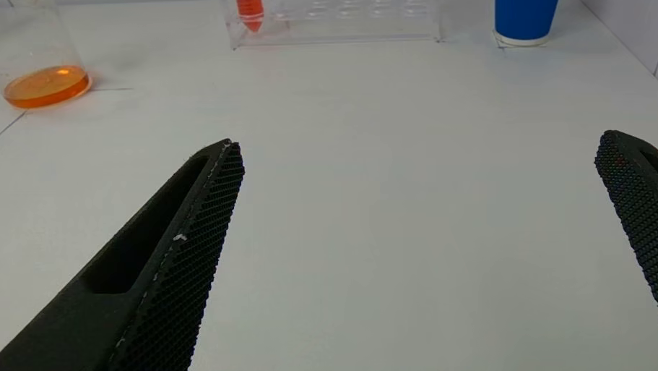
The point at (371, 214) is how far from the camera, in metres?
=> 0.314m
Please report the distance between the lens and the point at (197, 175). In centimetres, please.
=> 11.3cm
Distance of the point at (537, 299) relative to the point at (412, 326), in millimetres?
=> 71mm
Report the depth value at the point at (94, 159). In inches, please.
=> 15.8in
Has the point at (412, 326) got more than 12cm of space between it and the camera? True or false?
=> true
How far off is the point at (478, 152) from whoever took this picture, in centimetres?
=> 35.3cm
